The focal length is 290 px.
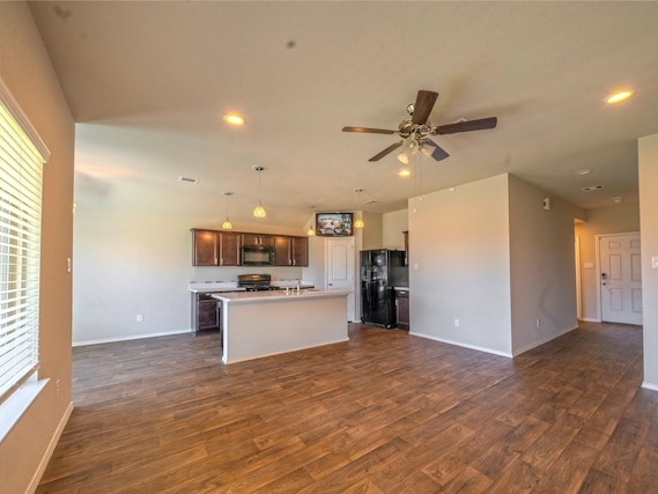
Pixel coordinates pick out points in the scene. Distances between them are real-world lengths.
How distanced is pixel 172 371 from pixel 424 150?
387 cm

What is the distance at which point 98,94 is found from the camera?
214 centimetres

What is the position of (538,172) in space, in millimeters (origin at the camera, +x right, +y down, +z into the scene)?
(3000, -1070, 4314)

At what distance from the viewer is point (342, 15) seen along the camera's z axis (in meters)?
1.56

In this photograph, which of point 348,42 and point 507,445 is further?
point 507,445

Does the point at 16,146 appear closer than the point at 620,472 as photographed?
Yes

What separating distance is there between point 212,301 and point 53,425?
371 cm

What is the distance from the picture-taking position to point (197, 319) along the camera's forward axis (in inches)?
219

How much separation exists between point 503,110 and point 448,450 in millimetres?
2774

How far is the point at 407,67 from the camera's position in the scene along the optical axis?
1983mm

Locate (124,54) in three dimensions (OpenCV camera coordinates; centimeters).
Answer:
(-131, -122, 175)

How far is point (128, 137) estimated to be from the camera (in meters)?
2.86

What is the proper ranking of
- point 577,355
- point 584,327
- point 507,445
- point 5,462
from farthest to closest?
point 584,327 > point 577,355 > point 507,445 > point 5,462

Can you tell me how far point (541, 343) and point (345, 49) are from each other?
5412mm

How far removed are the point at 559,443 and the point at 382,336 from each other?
3.37 m

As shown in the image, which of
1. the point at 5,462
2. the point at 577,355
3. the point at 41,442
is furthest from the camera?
the point at 577,355

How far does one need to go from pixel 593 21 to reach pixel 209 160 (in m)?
3.52

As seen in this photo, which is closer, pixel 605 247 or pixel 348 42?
pixel 348 42

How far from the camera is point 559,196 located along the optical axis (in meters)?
5.65

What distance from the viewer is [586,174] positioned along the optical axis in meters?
4.41

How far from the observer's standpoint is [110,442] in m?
2.11

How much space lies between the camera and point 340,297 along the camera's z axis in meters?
5.14

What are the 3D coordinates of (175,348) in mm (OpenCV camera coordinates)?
(-2543, 1670, 4583)
